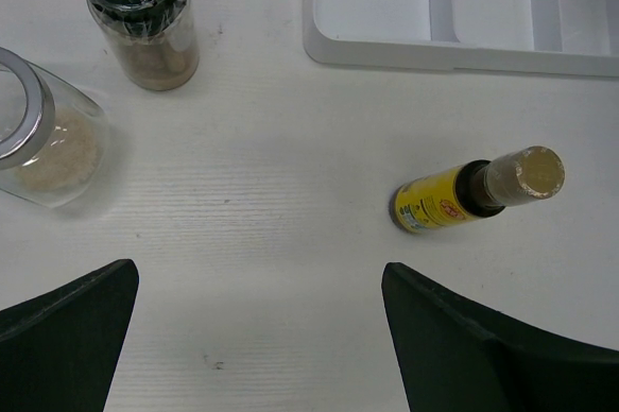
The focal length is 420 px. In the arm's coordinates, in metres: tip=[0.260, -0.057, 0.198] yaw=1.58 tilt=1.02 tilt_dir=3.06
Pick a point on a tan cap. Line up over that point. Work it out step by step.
Tan cap: at (523, 176)
Going straight down, the gripper lands at: (234, 274)
Gap right in the picture ≈ 0.134 m
Gap up in the picture ≈ 0.048 m
Picture right, in the arm's axes = (cos(yaw), sin(yaw)) = (cos(1.58), sin(1.58)) = (-0.009, 1.000)
Picture up, in the arm's axes = (-sin(yaw), cos(yaw)) = (-1.000, -0.009)
Move = gap right × picture right + gap up × picture up = 0.134 × (-0.009, 1.000) + 0.048 × (-1.000, -0.009) = (-0.049, 0.134) m
Goal = tip + move = (0.260, -0.057) + (-0.049, 0.134) = (0.211, 0.077) m
Length of the move = √((-0.049)² + 0.134²) = 0.143 m
Lined up before the move (within 0.02 m)? 0.143 ≥ 0.02, so no
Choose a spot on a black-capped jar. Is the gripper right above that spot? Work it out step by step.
Black-capped jar: at (141, 19)
Going straight down, the gripper lands at: (234, 274)
Gap right in the picture ≈ -0.063 m
Gap up in the picture ≈ 0.146 m
Picture right, in the arm's axes = (cos(yaw), sin(yaw)) = (cos(1.58), sin(1.58)) = (-0.009, 1.000)
Picture up, in the arm's axes = (-sin(yaw), cos(yaw)) = (-1.000, -0.009)
Move = gap right × picture right + gap up × picture up = -0.063 × (-0.009, 1.000) + 0.146 × (-1.000, -0.009) = (-0.145, -0.064) m
Goal = tip + move = (0.260, -0.057) + (-0.145, -0.064) = (0.115, -0.121) m
Length of the move = √((-0.145)² + (-0.064)²) = 0.158 m
Lined up (within 0.02 m)? 0.158 ≥ 0.02, so no
